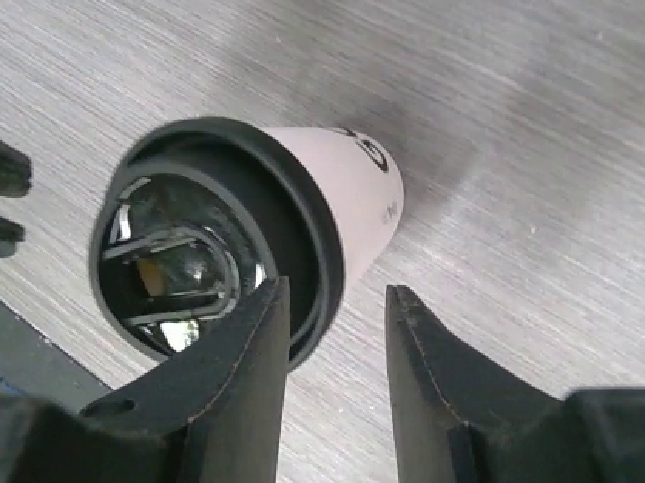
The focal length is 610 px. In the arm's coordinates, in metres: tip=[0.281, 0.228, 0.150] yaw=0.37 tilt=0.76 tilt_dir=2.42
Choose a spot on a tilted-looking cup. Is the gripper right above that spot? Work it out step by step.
Tilted-looking cup: at (351, 187)
Where the gripper would land: (459, 206)
Gap right in the image ~ -0.020 m
Gap up in the image ~ 0.017 m
Image right, in the arm's axes = (cos(yaw), sin(yaw)) = (cos(0.37), sin(0.37)) = (0.932, 0.362)
Image up, in the arm's axes = (-sin(yaw), cos(yaw)) = (-0.362, 0.932)
Move = gap right * image right + gap up * image up = -0.020 * (0.932, 0.362) + 0.017 * (-0.362, 0.932) = (-0.025, 0.009) m
Target = tip + move = (0.281, 0.228) + (-0.025, 0.009) = (0.256, 0.237) m
Distance to move = sqrt((-0.025)**2 + 0.009**2) = 0.027 m
Lined up (within 0.02 m)? 0.027 >= 0.02, so no
